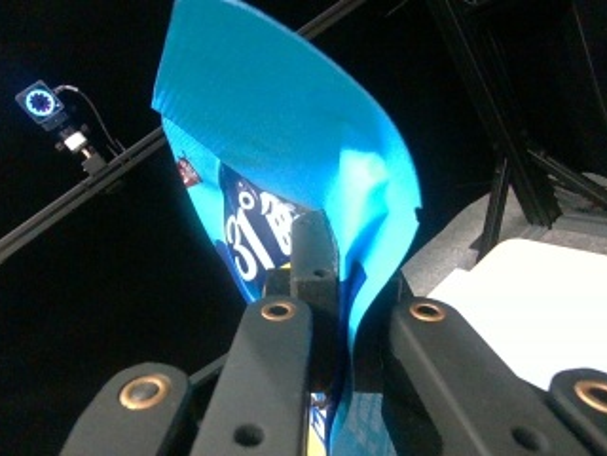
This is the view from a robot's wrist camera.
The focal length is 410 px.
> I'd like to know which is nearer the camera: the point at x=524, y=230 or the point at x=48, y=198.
The point at x=48, y=198 is nearer the lens.
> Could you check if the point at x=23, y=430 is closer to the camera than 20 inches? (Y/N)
N
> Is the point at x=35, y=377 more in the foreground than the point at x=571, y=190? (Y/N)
Y
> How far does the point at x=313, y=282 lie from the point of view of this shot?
I'd estimate 3.2 inches.
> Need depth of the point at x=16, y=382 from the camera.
About 39.1 inches from the camera.
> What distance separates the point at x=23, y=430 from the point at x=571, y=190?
That's roughly 68.1 inches.
